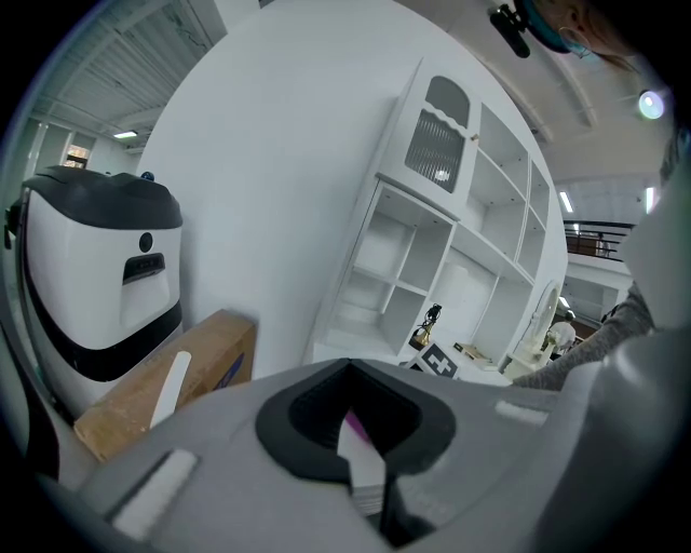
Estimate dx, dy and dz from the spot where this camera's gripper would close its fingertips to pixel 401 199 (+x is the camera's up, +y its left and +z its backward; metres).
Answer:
(0.287, -0.147, -0.326)

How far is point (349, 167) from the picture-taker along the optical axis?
59.1 cm

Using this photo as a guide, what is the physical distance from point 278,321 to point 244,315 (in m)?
0.162

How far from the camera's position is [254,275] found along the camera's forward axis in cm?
63.6

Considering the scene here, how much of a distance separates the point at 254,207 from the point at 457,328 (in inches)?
48.04

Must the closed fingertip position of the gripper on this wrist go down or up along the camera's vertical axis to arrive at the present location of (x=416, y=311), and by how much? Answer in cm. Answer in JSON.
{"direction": "down", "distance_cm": 5.5}

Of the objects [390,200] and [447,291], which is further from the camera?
[447,291]

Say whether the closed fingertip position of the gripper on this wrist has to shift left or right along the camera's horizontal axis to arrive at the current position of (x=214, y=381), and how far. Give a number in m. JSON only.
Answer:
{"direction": "left", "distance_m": 0.349}

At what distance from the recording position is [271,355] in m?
0.725

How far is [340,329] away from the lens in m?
0.580

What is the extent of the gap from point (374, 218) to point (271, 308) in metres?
0.588

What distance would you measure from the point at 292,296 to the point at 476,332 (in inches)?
44.18

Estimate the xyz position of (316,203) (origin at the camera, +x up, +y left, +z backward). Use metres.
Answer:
(0.300, 0.124, -0.607)

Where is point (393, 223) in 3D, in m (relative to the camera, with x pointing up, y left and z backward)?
(0.240, -0.195, -0.663)

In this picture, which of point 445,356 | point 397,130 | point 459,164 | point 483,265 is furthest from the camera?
point 483,265

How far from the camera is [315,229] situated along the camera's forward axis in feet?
2.064

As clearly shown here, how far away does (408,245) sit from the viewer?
69.3 cm

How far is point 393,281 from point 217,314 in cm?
63.7

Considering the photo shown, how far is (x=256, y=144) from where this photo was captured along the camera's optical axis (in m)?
0.517

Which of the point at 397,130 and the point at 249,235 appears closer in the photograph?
the point at 397,130

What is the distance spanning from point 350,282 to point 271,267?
338 mm

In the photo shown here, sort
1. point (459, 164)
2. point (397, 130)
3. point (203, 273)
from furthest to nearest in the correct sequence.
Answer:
point (203, 273) > point (459, 164) > point (397, 130)

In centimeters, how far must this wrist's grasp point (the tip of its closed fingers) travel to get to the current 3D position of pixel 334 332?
45.9

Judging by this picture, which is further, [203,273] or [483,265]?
[483,265]

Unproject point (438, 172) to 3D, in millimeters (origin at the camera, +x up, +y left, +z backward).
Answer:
(317, -269, -396)

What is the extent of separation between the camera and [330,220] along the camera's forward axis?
629mm

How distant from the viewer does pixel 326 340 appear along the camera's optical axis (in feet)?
1.555
